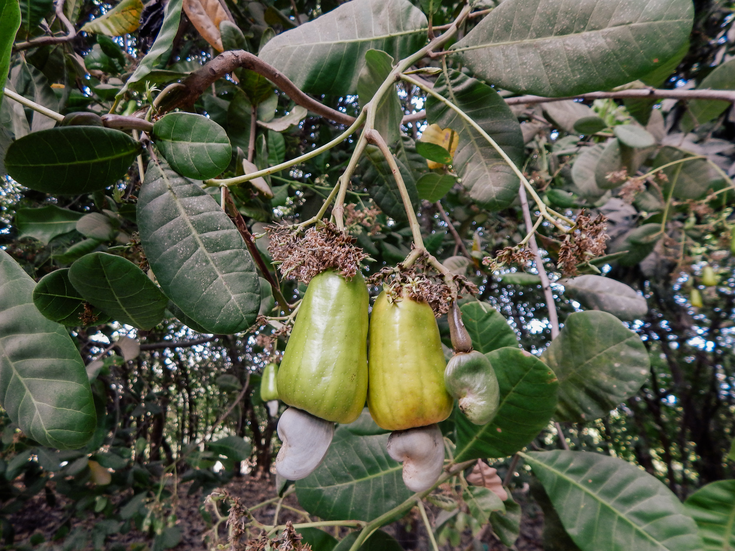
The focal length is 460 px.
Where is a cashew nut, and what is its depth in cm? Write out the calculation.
Position in the image: (302, 443)
Opposite edges: (292, 480), (310, 413)
Apparent size = √((310 − 292)² + (480 − 413)²) = 69 px
Actual size ≈ 3.1 cm
Distance = focal length × actual size / apparent size = 460 × 3.1 / 69 = 20.7 cm
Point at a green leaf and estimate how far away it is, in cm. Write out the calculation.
Position in the image: (196, 253)
Opposite edges: (148, 167), (242, 331)
Apparent size = √((242 − 148)² + (331 − 167)²) = 189 px
Actual size ≈ 9.0 cm
Distance = focal length × actual size / apparent size = 460 × 9.0 / 189 = 21.9 cm
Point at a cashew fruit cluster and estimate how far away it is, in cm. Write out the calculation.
Position in the image: (375, 378)
Opposite edges: (267, 366), (497, 395)
Apparent size = √((497 − 267)² + (395 − 366)²) = 232 px
Actual size ≈ 10.2 cm
Distance = focal length × actual size / apparent size = 460 × 10.2 / 232 = 20.2 cm
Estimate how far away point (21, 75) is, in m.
0.344
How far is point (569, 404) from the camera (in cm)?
31.5
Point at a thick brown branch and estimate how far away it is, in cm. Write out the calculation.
Position in the image: (252, 65)
Opposite edges: (187, 76), (353, 117)
Apparent size = √((353 − 187)² + (117 − 76)²) = 171 px
Actual size ≈ 9.9 cm
Distance = focal length × actual size / apparent size = 460 × 9.9 / 171 = 26.6 cm
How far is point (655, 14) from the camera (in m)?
0.230
